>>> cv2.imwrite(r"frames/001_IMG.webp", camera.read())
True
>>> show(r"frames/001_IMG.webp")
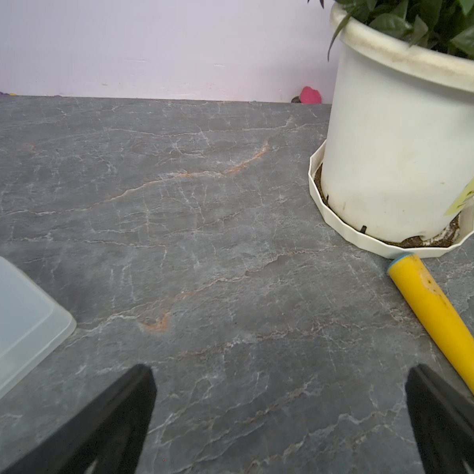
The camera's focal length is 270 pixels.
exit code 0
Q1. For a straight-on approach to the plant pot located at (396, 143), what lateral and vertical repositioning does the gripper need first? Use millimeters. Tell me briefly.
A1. The move is 77 mm right and 59 mm up.

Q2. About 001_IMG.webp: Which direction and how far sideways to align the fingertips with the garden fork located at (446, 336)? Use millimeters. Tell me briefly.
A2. About 113 mm right, I think.

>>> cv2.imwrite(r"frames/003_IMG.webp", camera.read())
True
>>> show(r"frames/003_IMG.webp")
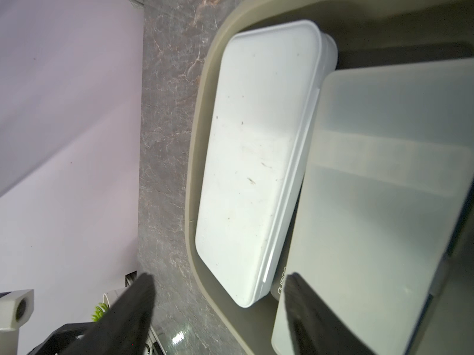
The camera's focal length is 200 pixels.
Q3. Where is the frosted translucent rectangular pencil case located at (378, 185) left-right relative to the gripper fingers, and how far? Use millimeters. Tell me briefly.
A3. Probably 85 mm right.

